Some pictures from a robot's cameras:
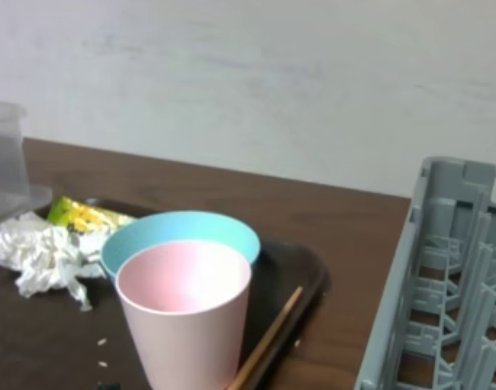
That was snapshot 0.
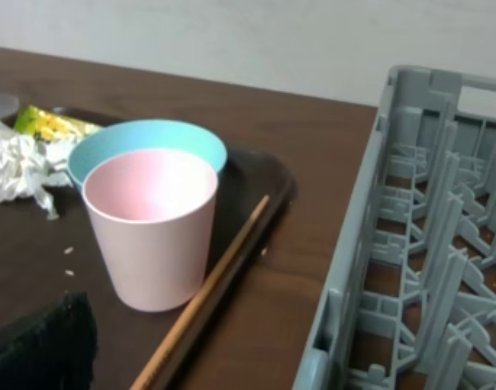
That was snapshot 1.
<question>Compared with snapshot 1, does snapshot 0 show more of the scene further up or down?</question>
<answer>Up.</answer>
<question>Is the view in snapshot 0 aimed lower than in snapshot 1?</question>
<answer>No.</answer>
